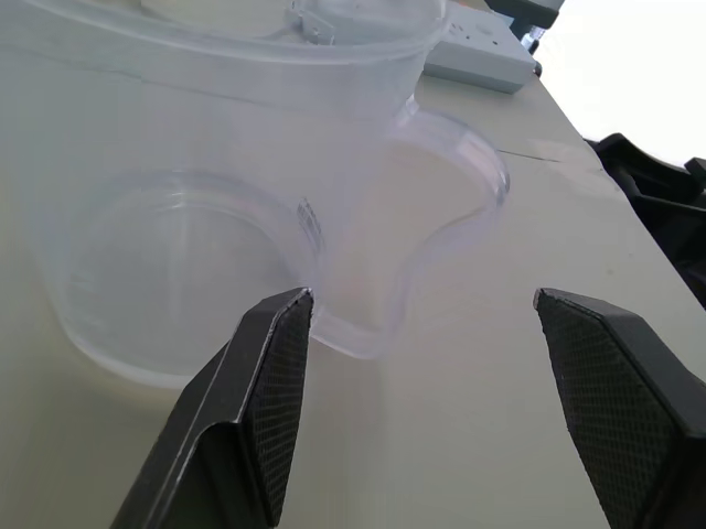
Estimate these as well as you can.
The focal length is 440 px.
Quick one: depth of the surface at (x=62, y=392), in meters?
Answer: 0.114
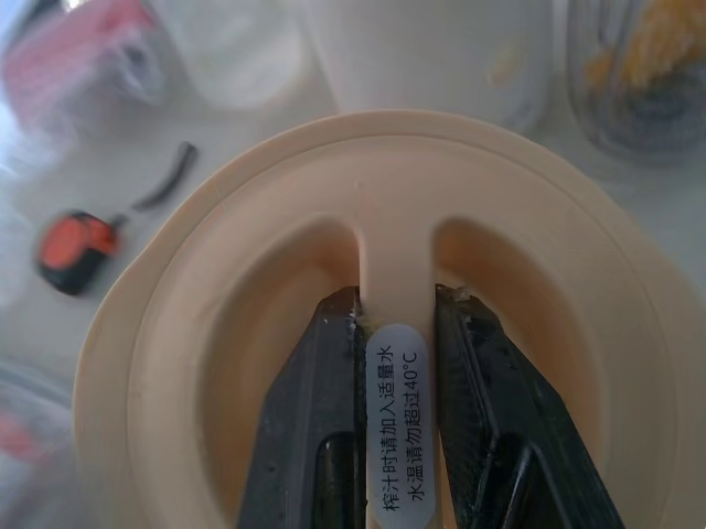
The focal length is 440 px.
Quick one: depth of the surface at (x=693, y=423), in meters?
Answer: 0.086
